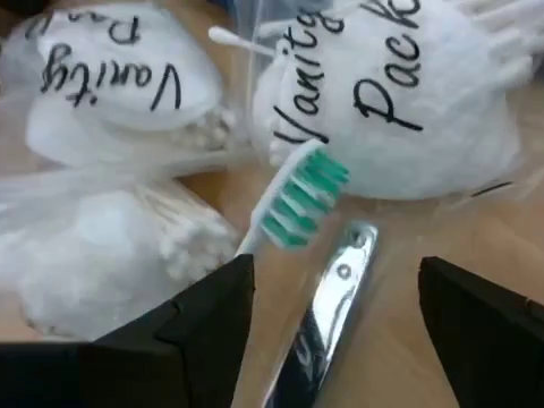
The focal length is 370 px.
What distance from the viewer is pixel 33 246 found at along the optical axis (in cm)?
12.8

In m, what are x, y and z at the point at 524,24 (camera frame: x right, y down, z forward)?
(0.066, -0.047, 0.090)

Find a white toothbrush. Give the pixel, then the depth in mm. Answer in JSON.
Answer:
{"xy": [296, 205], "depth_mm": 98}

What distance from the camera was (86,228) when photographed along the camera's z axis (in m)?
0.125

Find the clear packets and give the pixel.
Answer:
[388,91]

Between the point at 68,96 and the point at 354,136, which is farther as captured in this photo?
the point at 68,96

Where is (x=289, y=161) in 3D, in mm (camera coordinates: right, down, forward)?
(5, -12, 100)

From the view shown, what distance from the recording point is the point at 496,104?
9.7 cm

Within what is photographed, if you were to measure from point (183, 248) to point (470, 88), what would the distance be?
3.98 inches

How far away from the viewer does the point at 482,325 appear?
2.75 inches

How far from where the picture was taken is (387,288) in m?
0.111

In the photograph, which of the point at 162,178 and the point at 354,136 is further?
the point at 162,178

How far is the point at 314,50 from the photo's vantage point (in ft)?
0.326

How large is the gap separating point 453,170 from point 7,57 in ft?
0.496

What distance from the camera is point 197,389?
0.212 ft

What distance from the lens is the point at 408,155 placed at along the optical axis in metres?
0.101

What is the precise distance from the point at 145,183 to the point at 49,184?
0.032 m

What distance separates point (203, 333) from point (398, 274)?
68 mm

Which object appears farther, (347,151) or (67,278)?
(67,278)
